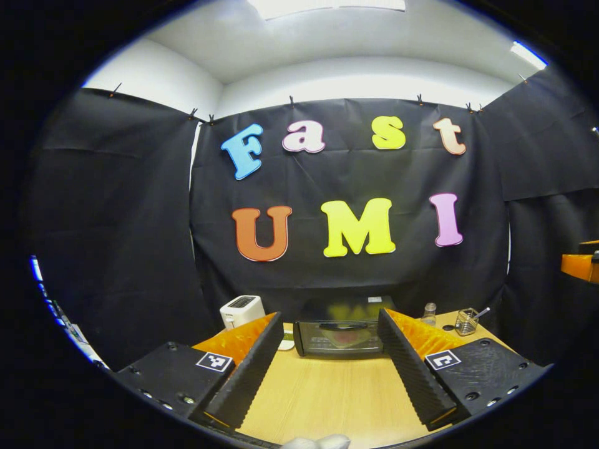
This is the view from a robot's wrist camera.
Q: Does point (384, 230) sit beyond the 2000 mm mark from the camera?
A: No.
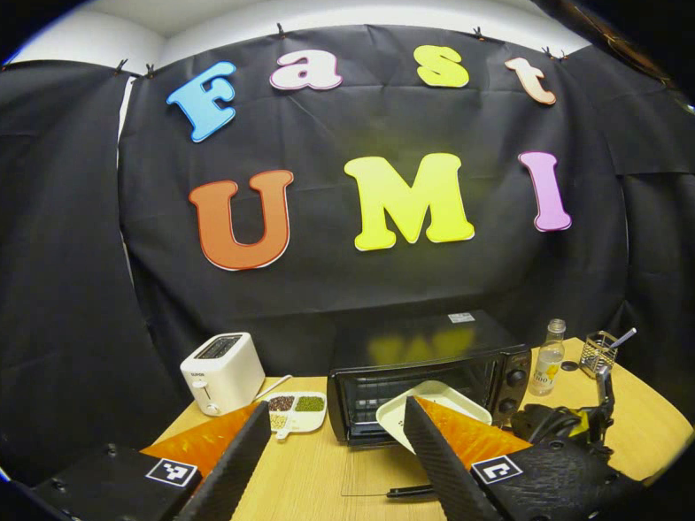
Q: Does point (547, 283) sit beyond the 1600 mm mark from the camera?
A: No.
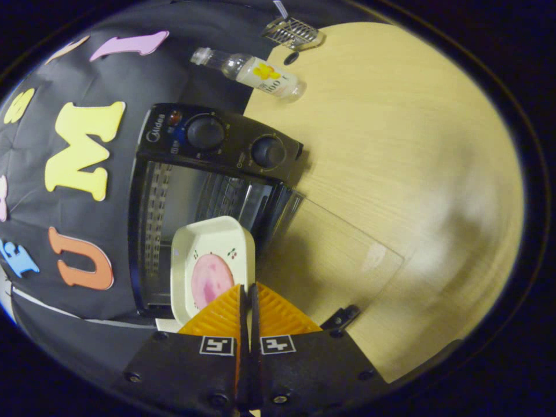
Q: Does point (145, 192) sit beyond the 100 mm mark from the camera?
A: Yes.
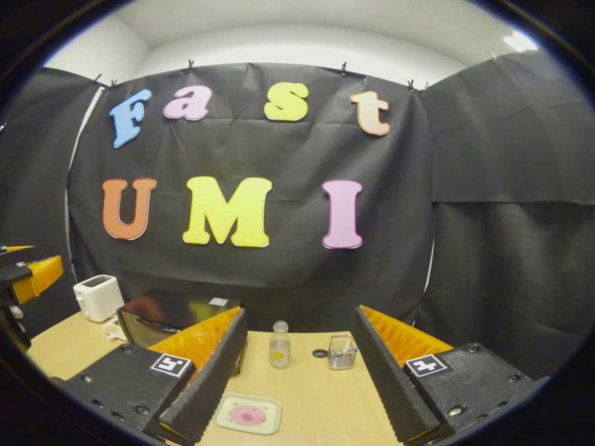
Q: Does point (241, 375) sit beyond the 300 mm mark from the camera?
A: Yes.
